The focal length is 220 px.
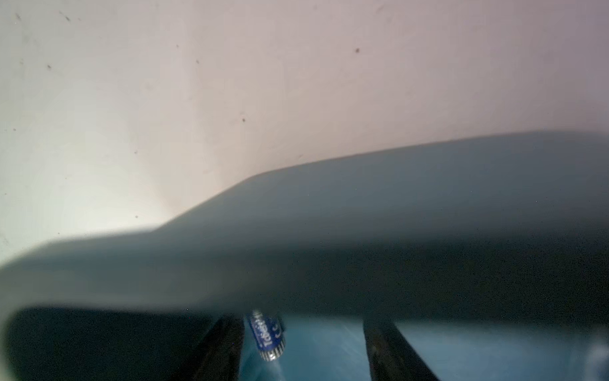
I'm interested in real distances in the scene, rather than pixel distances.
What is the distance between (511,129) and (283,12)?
7.1 cm

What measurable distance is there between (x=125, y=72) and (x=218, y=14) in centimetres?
4.6

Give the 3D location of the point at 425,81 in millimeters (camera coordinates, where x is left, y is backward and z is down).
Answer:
(-34, -62, -29)

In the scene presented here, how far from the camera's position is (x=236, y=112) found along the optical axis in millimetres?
81

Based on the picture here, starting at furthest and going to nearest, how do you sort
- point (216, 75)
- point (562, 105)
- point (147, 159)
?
point (147, 159), point (216, 75), point (562, 105)

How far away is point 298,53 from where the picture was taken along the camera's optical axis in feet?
0.224

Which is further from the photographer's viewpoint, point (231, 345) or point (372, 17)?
point (231, 345)

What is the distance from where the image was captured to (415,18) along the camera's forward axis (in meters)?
0.058

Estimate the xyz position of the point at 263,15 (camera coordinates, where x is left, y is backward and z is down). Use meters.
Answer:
(0.012, -0.067, -0.049)

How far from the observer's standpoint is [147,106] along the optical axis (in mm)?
90

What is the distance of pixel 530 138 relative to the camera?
0.199ft

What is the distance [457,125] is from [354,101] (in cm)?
3.0

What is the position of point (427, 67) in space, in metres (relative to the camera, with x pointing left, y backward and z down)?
(-0.034, -0.061, -0.032)

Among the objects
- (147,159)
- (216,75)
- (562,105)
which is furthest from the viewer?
(147,159)

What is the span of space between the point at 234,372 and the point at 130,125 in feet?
0.338

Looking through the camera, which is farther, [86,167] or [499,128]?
[86,167]

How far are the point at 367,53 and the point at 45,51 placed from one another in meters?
0.129

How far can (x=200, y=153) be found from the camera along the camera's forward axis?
0.092m

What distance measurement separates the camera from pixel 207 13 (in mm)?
71

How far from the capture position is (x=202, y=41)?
74 millimetres

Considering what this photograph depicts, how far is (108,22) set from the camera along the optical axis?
0.081 meters

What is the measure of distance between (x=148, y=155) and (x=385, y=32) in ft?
0.336

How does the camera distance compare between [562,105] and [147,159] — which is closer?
[562,105]
